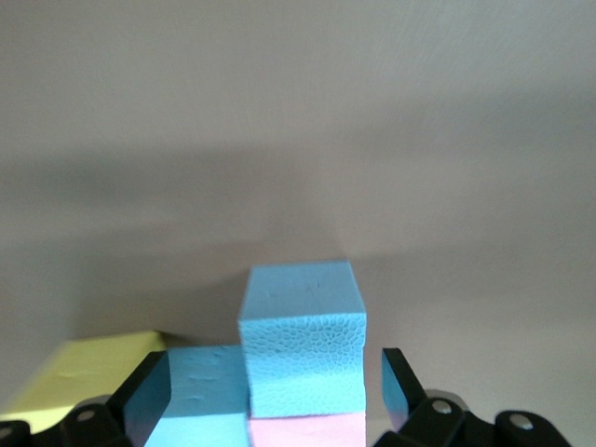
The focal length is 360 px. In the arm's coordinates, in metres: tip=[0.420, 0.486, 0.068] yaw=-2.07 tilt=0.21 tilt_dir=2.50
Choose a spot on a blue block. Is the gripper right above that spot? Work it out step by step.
Blue block: at (303, 316)
Going straight down, the gripper lands at: (278, 343)
Gap right in the picture ≈ 0.013 m
Gap up in the picture ≈ 0.014 m
Picture right, in the arm's axes = (cos(yaw), sin(yaw)) = (cos(-2.07), sin(-2.07)) = (-0.479, -0.878)
Picture up, in the arm's axes = (-sin(yaw), cos(yaw)) = (0.878, -0.479)
Move = gap right * picture right + gap up * picture up = 0.013 * (-0.479, -0.878) + 0.014 * (0.878, -0.479) = (0.006, -0.018) m
Target = tip + move = (0.420, 0.486) + (0.006, -0.018) = (0.426, 0.468) m
Distance to move = sqrt(0.006^2 + (-0.018)^2) = 0.019 m
Lined up (within 0.02 m)? 0.019 < 0.02, so yes
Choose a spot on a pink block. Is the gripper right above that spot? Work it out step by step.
Pink block: at (336, 430)
Going straight down, the gripper lands at: (278, 343)
Gap right in the picture ≈ 0.030 m
Gap up in the picture ≈ -0.057 m
Picture right, in the arm's axes = (cos(yaw), sin(yaw)) = (cos(-2.07), sin(-2.07)) = (-0.479, -0.878)
Picture up, in the arm's axes = (-sin(yaw), cos(yaw)) = (0.878, -0.479)
Move = gap right * picture right + gap up * picture up = 0.030 * (-0.479, -0.878) + (-0.057) * (0.878, -0.479) = (-0.064, 0.001) m
Target = tip + move = (0.420, 0.486) + (-0.064, 0.001) = (0.356, 0.487) m
Distance to move = sqrt((-0.064)^2 + 0.001^2) = 0.064 m
Lined up (within 0.02 m)? 0.064 >= 0.02, so no
